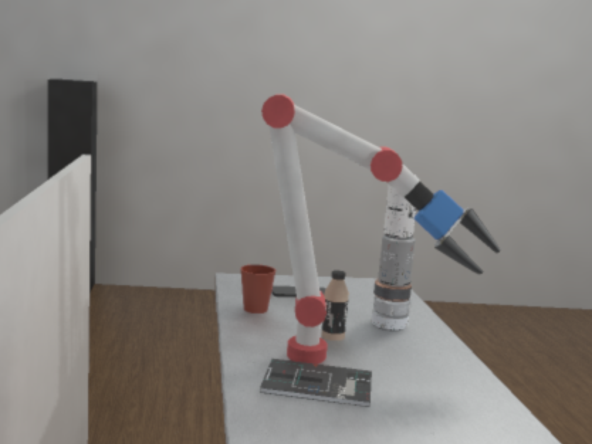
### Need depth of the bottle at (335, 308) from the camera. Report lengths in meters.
The distance from the camera to the bottle at (335, 308) is 1.47 m.

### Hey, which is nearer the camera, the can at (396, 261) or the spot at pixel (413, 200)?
Looking at the can at (396, 261) and the spot at pixel (413, 200), what sits nearer the lens is the spot at pixel (413, 200).

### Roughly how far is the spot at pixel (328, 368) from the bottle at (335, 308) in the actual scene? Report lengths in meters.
Going straight from the spot at pixel (328, 368) to the bottle at (335, 308) covers 0.18 m.

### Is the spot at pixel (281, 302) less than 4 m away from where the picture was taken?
Yes.

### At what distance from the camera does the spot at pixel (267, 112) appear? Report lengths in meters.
The camera sees the spot at pixel (267, 112) at a depth of 1.25 m.

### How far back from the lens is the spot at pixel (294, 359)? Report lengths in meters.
Seen from the camera, the spot at pixel (294, 359) lies at a depth of 1.35 m.

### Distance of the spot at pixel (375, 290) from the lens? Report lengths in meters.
Relative to the camera, the spot at pixel (375, 290) sits at a depth of 1.58 m.

